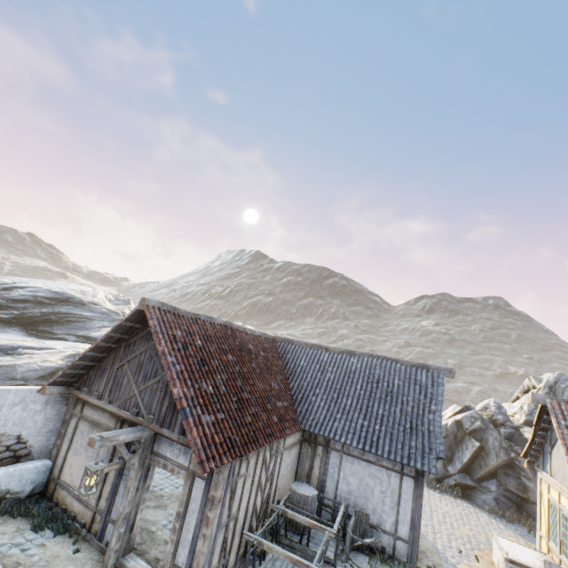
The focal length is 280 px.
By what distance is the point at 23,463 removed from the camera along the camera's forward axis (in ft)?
26.1

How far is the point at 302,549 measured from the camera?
788cm

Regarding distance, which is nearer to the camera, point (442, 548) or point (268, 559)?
point (268, 559)

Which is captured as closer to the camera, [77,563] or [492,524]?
[77,563]

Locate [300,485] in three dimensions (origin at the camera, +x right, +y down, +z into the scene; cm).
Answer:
(56, 686, 969)

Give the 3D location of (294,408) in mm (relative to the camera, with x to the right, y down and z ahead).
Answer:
(382, 4668, 10633)

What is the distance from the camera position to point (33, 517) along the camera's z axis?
7348mm

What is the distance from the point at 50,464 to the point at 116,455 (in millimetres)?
2582

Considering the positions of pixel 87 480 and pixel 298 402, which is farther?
pixel 298 402

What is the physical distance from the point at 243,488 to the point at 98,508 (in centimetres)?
373

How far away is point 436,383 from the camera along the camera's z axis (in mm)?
10516

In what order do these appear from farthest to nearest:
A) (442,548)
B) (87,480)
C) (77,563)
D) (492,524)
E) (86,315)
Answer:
(86,315)
(492,524)
(442,548)
(77,563)
(87,480)

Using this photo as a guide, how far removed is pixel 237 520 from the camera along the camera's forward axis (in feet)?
22.6

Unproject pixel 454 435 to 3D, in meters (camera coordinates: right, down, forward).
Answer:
(10.23, 9.06, 17.00)

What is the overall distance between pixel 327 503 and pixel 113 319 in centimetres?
1978

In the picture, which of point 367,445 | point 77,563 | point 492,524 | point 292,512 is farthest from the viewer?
point 492,524

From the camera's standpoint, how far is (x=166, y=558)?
240 inches

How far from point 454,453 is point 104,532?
17.6m

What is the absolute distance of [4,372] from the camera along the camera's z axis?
33.6 feet

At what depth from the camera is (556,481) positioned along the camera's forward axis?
9688 mm

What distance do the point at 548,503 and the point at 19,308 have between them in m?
28.5

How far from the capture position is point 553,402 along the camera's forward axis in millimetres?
9992

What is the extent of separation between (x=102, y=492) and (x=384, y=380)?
375 inches
